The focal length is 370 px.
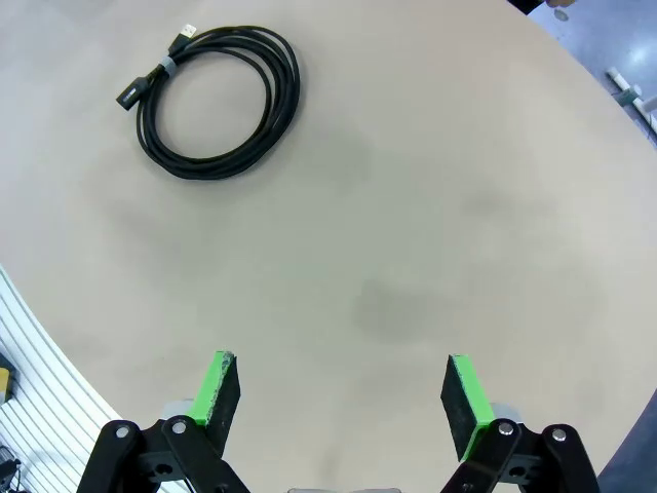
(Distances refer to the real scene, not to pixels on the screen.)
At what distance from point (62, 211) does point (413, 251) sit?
1.114ft

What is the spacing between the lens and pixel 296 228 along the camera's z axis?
11.91 inches

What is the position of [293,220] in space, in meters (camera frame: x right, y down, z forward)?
(-0.029, -0.027, 0.303)

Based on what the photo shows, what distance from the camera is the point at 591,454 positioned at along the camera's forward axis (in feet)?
0.948

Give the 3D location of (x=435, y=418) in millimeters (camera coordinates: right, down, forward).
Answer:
(93, 143, 293)

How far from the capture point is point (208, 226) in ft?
0.993

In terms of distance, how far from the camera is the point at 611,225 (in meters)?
0.304

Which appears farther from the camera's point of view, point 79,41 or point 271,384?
point 79,41

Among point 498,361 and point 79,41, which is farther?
point 79,41

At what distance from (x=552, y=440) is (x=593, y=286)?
298 millimetres

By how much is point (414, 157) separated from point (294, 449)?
272mm

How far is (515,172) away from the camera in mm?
306

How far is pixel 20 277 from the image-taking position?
0.301 meters

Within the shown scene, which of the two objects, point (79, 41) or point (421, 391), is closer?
point (421, 391)

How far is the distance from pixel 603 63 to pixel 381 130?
5.839ft

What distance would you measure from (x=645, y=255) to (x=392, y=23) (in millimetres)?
365

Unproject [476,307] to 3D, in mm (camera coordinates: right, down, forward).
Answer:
(126, 46, 299)

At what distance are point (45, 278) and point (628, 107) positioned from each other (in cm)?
200.5

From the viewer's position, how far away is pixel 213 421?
0.325ft

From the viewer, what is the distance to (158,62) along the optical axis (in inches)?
12.31

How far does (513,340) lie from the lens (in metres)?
0.297
